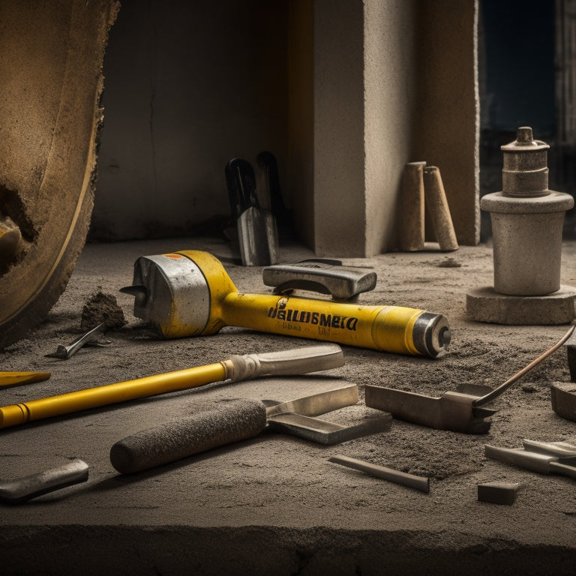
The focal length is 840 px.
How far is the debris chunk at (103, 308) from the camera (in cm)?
335.4
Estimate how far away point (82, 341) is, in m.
3.045
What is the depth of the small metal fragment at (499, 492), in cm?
171.4
